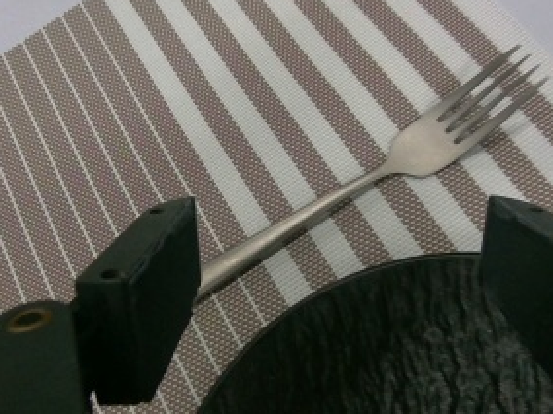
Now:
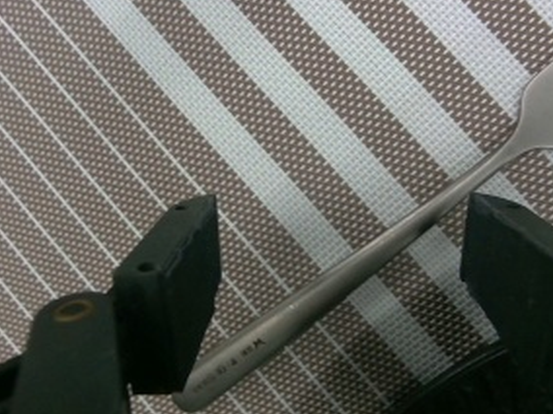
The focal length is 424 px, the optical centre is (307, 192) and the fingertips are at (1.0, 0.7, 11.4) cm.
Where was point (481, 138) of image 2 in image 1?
[366, 165]
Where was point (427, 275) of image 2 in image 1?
[320, 251]
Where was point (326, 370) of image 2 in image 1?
[247, 330]
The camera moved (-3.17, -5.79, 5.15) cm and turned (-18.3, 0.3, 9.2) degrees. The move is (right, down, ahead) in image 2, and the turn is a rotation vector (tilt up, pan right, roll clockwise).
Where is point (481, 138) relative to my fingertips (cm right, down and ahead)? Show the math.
Same point in image 1: (366, 165)
Lens distortion: small
Corrected for the turn = (366, 165) rotated by (18.3, -0.3, -9.2) degrees = (351, 12)
Disparity in x = 351 - 481 = -130 px
Pixels from centre = 351 - 307 = 44 px
Depth = (focal length × move right - pixels from centre × move ahead) / disparity = (424 × (-3.17) - 44 × 5.15) / (-130) = (-1344.08 - 226.6) / (-130) = -1570.68 / (-130) = 12.1 cm
Right of the camera = (x - centre x) × depth / focal length = (481 - 307) × 12.1 / 424 = 5.0 cm
Down from the camera = (y - centre y) × depth / focal length = (138 - 192) × 12.1 / 424 = -1.5 cm
From the fingertips = (right, down, depth) - fingertips = (5.0, -1.5, 12.1) - (1.0, 0.7, 11.4) = (4.0, -2.2, 0.7) cm
Between the fingers? no
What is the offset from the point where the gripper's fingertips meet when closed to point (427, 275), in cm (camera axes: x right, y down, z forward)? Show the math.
Same point in image 1: (320, 251)
Lens distortion: small
Corrected for the turn = (320, 251) rotated by (18.3, -0.3, -9.2) degrees = (316, 112)
Disparity in y = 112 - 275 = -163 px
Pixels from centre = 112 - 192 = -80 px
Depth = (focal length × move down - pixels from centre × move ahead) / disparity = (424 × (-5.79) - (-80) × 5.15) / (-163) = (-2454.96 - (-412)) / (-163) = -2042.96 / (-163) = 12.5 cm
Right of the camera = (x - centre x) × depth / focal length = (427 - 307) × 12.5 / 424 = 3.5 cm
Down from the camera = (y - centre y) × depth / focal length = (275 - 192) × 12.5 / 424 = 2.4 cm
From the fingertips = (right, down, depth) - fingertips = (3.5, 2.4, 12.5) - (1.0, 0.7, 11.4) = (2.5, 1.7, 1.1) cm
Between the fingers? no
